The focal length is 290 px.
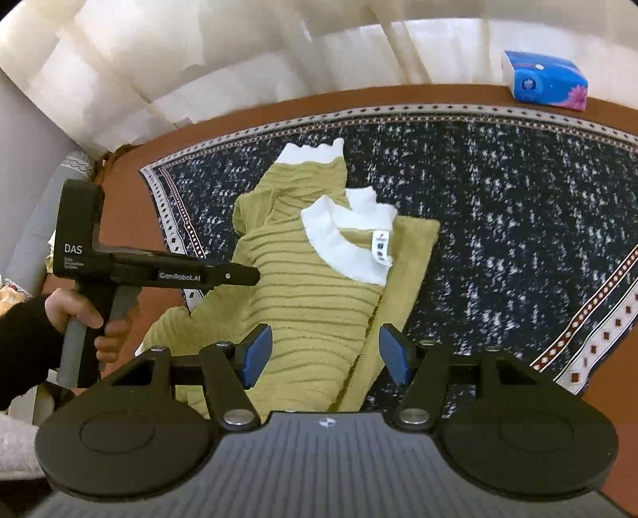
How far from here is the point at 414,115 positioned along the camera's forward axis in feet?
1.200

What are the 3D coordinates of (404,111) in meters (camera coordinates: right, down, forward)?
(0.117, -0.215, 0.377)

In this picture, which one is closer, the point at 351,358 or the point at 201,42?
the point at 351,358

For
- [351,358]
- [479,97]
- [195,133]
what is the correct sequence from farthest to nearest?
[195,133] → [479,97] → [351,358]

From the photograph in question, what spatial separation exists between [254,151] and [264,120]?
0.100m

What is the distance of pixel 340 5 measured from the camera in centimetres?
33.4

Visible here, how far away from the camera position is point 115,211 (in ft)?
1.886

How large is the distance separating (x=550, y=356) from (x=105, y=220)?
83.0 centimetres

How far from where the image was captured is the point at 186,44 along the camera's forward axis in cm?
42.7

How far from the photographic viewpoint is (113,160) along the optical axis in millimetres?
769

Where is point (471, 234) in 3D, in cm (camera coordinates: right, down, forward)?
(14.0, -2.6, 25.5)

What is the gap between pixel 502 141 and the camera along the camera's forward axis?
29.7 centimetres

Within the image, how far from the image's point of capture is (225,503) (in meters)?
0.034

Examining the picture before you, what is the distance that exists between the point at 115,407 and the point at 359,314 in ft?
0.667

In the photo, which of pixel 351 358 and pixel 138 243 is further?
pixel 138 243

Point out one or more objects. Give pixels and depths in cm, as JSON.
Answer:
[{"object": "white collar", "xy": [343, 247], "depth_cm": 25.5}, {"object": "white cuff", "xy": [311, 154], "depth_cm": 38.5}, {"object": "blue tissue pack", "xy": [544, 84], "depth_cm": 27.7}, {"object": "dark speckled cloth", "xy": [498, 223], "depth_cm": 25.0}, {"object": "olive green ribbed sweater", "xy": [315, 295], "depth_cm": 25.1}, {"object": "brown round table", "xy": [132, 207], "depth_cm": 54.0}]

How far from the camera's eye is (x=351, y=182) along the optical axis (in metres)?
0.341

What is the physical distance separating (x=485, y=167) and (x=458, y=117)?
10.4 centimetres
